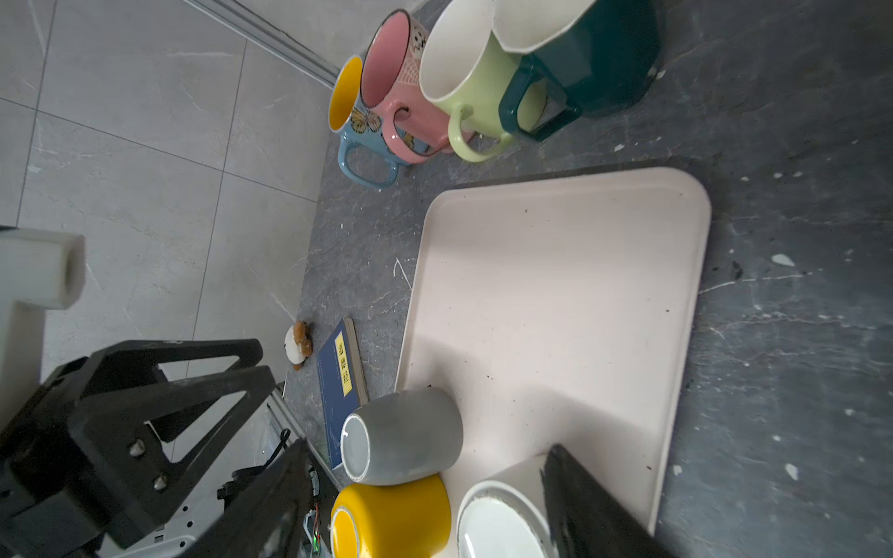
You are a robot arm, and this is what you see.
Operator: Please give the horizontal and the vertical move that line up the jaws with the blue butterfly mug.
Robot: Just 3.6 inches to the left and 3.0 inches up.
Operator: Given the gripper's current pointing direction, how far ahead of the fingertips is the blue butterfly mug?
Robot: About 13.3 inches.
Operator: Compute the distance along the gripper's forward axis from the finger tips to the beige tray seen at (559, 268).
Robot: Approx. 7.2 inches.
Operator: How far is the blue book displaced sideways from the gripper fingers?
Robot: Close to 5.8 inches to the left.
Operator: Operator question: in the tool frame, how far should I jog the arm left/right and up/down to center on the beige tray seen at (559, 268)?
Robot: The alignment correction needed for the beige tray seen at (559, 268) in the gripper frame is 4.3 inches to the right and 0.9 inches down.
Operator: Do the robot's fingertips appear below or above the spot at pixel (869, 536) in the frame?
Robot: The robot's fingertips appear above the spot at pixel (869, 536) in the frame.
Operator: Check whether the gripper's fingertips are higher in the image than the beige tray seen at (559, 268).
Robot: No.
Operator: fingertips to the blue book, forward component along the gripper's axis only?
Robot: That'd be 12.9 inches.
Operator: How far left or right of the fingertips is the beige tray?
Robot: 4.3 inches to the right.
